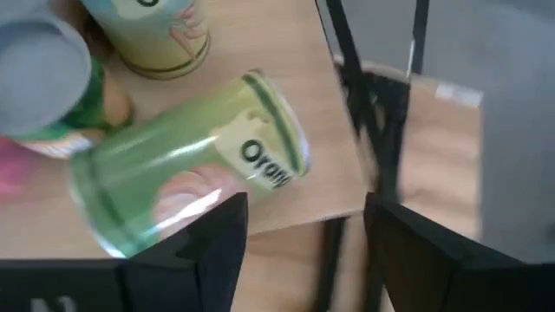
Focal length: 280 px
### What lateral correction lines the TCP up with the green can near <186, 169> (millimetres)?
59 left

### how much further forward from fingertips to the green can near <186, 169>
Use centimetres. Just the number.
4

